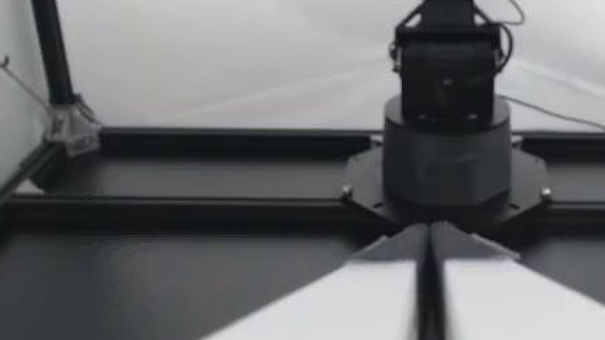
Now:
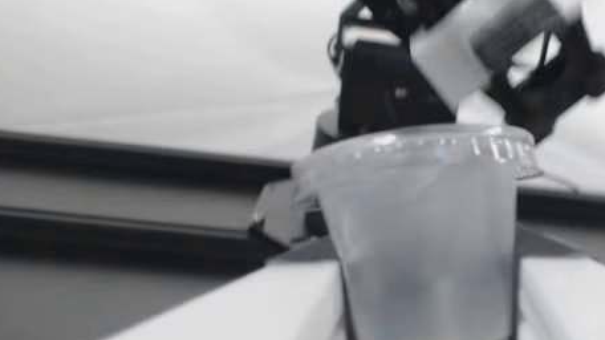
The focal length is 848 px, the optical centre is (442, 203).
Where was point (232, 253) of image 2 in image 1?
[329, 217]
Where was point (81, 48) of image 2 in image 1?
[187, 48]
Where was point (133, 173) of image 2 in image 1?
[244, 153]
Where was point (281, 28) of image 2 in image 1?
[348, 13]
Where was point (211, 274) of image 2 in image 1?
[316, 236]
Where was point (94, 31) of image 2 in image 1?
[196, 33]
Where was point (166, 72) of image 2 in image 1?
[257, 60]
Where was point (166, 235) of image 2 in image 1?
[279, 209]
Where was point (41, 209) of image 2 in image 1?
[184, 196]
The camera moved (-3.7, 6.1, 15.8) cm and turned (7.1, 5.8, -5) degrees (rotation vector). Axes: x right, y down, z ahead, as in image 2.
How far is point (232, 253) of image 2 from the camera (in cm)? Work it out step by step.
Same point in image 1: (329, 217)
Lens distortion: small
Corrected for the turn = (329, 217) rotated by (-7.1, -5.8, 5) degrees = (233, 310)
Disparity in y = 310 − 253 = 57 px
Pixels from centre = 310 − 203 = 107 px
Depth = (focal length × move down − pixels from centre × move ahead) / disparity = (848 × 6.1 − 107 × 15.8) / 57 = (5172.8 − 1690.6) / 57 = 3482.2 / 57 = 61.1 cm
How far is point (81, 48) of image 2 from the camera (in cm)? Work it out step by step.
Same point in image 1: (187, 48)
Lens distortion: small
Corrected for the turn = (187, 48) rotated by (-7.1, -5.8, 5) degrees = (106, 125)
Disparity in y = 125 − 48 = 77 px
Pixels from centre = 125 − 203 = -78 px
Depth = (focal length × move down − pixels from centre × move ahead) / disparity = (848 × 6.1 − (-78) × 15.8) / 77 = (5172.8 − (-1232.4)) / 77 = 6405.2 / 77 = 83.2 cm
